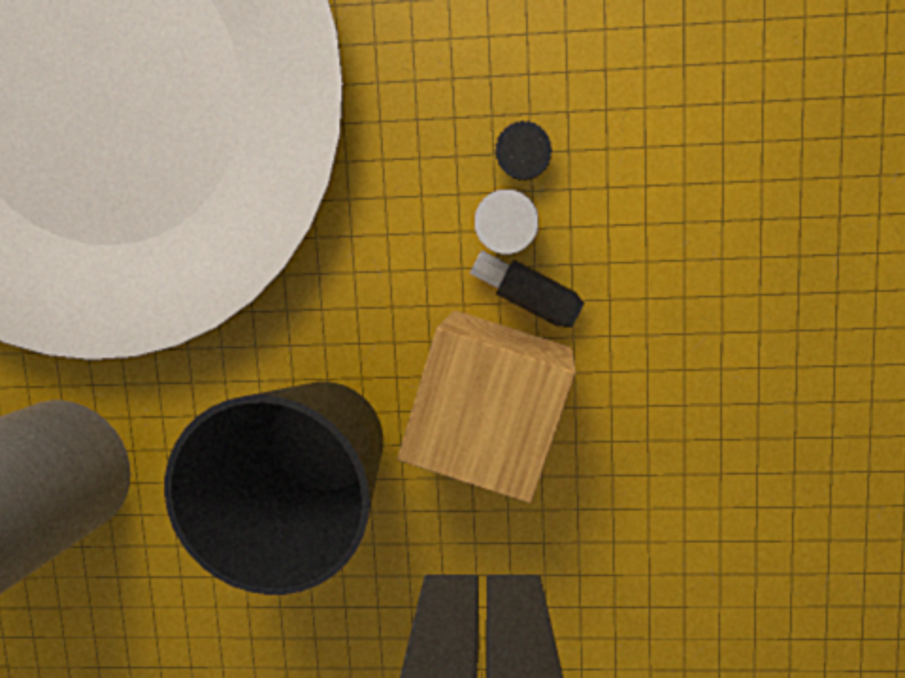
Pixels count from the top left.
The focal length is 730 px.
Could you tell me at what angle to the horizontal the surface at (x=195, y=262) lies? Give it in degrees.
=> 23°.
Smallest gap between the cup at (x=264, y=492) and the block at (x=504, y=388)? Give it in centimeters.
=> 1.1 centimetres.
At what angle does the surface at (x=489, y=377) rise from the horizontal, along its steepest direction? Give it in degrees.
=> 0°.
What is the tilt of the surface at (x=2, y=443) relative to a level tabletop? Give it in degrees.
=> 90°.
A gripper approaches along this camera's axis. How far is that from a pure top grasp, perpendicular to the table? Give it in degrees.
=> 12°.
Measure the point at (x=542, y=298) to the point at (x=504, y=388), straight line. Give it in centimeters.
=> 5.8 centimetres.
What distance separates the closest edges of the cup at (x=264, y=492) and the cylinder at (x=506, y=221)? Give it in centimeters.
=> 9.2 centimetres.
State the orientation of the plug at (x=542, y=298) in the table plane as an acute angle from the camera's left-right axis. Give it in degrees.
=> 27°.
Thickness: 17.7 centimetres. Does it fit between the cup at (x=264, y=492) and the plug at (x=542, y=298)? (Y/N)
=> N.
